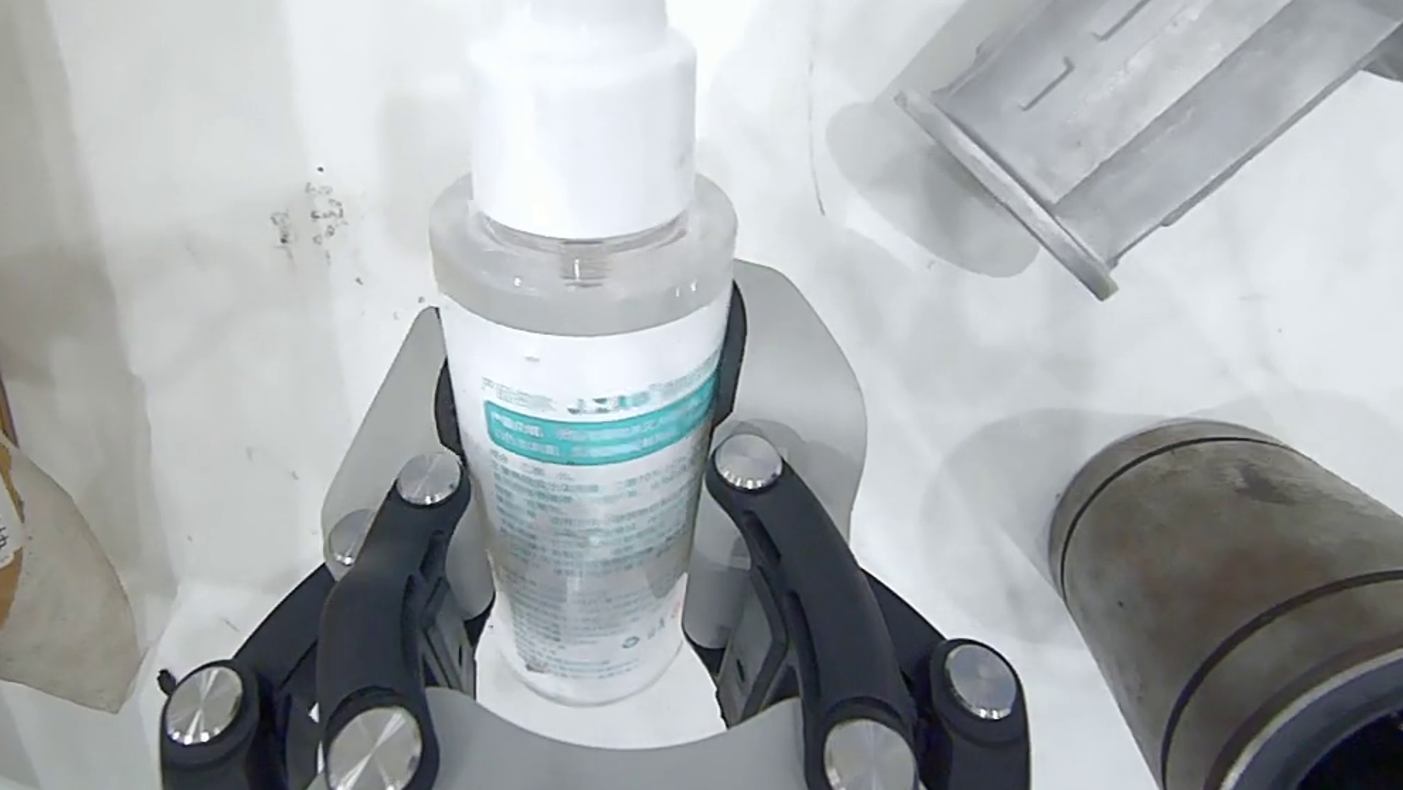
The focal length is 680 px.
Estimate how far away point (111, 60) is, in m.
0.19
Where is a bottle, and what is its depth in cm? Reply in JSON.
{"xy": [581, 248], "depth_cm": 7.2}
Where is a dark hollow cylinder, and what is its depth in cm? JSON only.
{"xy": [1313, 716], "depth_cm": 6.6}
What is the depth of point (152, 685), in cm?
22.5
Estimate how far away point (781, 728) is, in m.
0.06
